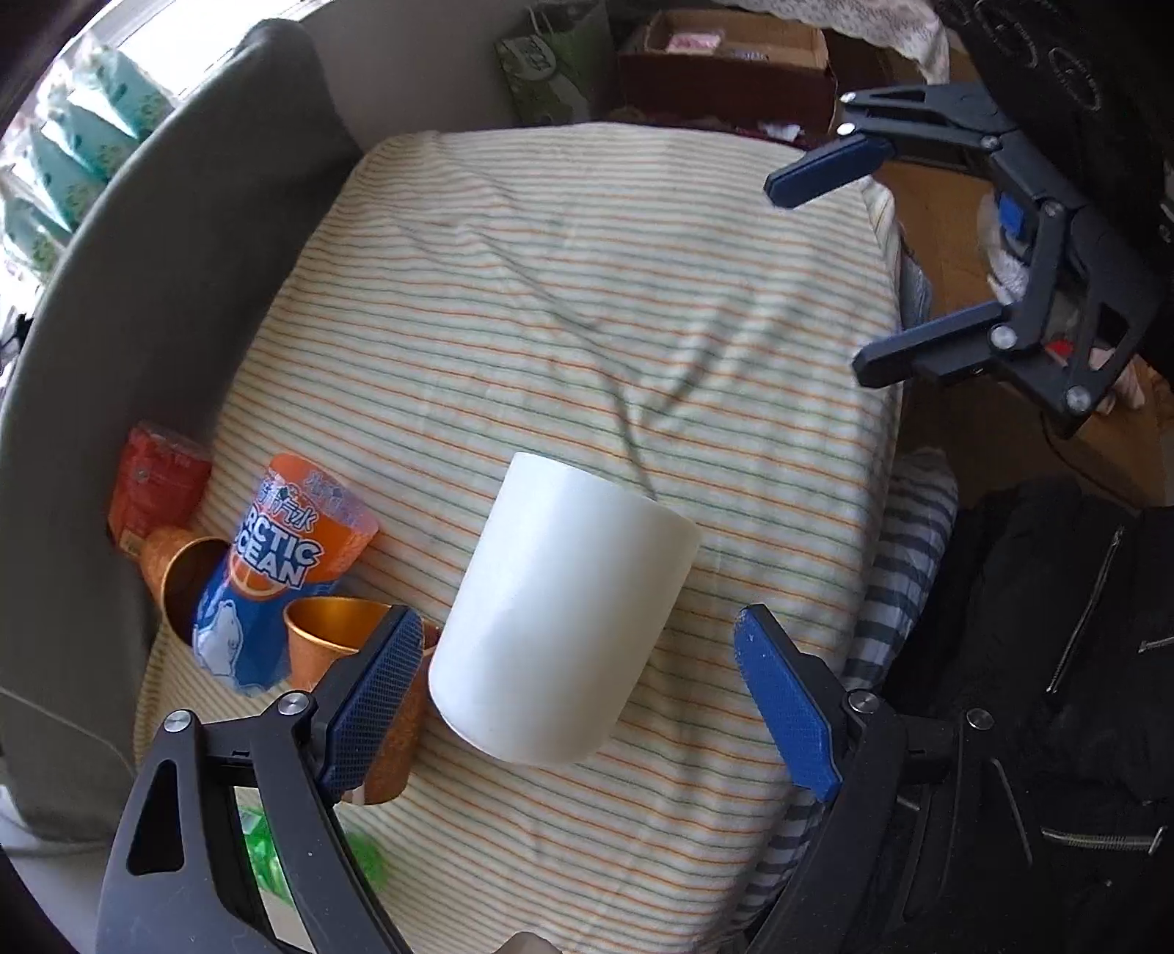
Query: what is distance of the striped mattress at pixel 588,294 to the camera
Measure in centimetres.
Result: It's roughly 22.8 centimetres from the lens.
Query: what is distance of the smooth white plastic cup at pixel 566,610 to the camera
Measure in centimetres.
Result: It's roughly 12.5 centimetres from the lens.
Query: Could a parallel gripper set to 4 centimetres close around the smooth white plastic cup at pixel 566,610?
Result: Nope
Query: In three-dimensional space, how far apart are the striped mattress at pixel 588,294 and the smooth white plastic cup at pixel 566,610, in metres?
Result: It comes to 0.173 metres.
